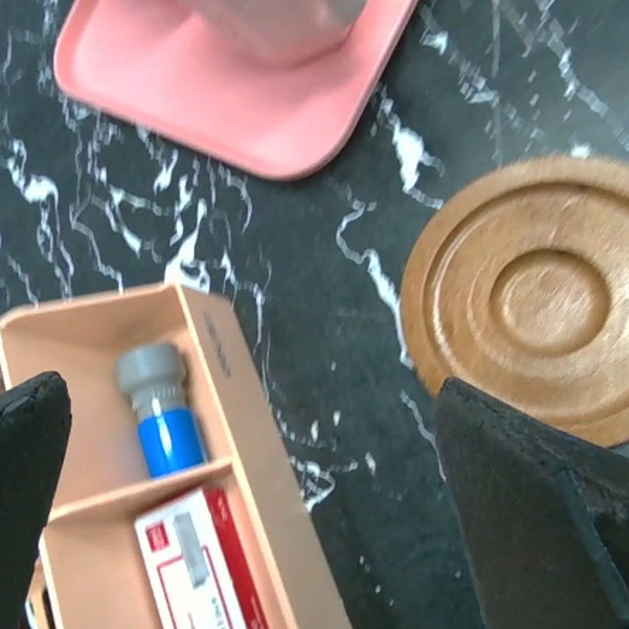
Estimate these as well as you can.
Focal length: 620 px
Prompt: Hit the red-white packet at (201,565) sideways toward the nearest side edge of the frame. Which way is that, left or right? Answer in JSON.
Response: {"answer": "left"}

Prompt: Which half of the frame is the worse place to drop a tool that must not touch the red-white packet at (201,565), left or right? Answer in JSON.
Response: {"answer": "left"}

